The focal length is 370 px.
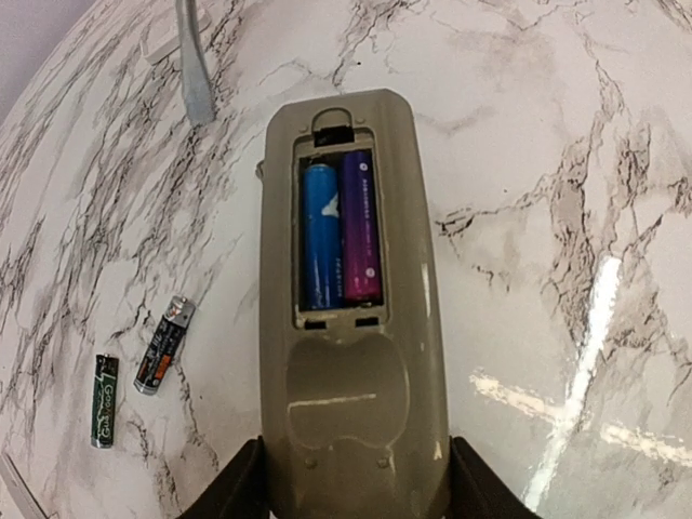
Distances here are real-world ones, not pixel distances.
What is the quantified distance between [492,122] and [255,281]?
0.111 m

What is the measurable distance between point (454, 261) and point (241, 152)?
0.344 ft

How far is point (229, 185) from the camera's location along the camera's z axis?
0.151 metres

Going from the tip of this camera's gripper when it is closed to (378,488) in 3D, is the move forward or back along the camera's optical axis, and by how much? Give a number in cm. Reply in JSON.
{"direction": "back", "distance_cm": 1.7}

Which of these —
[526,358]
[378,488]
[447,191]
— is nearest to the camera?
[378,488]

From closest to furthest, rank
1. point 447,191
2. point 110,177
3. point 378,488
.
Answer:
point 378,488 < point 447,191 < point 110,177

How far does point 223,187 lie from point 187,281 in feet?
0.144

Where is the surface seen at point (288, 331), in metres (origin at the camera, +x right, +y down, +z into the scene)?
(-0.016, 0.016, 0.090)

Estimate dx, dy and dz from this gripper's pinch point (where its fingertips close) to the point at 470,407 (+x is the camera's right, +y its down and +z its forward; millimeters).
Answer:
(35, -10, 10)

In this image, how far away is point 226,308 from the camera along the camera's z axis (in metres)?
0.133

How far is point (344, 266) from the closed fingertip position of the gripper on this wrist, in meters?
0.053

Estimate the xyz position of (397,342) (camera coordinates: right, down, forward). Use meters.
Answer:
(0.011, 0.018, 0.086)

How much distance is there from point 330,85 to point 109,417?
0.593ft

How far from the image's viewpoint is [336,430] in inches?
3.19

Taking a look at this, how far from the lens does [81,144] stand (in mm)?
206

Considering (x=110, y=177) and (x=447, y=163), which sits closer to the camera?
(x=447, y=163)

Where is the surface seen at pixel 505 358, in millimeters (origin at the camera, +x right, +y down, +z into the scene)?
(47, 28, 105)

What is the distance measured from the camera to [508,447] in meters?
0.096

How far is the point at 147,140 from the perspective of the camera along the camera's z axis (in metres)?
0.180

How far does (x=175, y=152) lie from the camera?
0.553 ft

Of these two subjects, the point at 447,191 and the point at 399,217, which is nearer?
the point at 399,217

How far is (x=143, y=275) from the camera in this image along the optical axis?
0.150 metres

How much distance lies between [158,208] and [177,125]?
5.1 cm

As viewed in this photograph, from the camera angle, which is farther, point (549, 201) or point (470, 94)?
point (470, 94)

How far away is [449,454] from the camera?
82 millimetres

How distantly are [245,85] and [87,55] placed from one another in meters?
0.274

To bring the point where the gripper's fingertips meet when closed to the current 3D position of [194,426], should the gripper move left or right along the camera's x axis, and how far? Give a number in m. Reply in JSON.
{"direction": "left", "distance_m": 0.062}
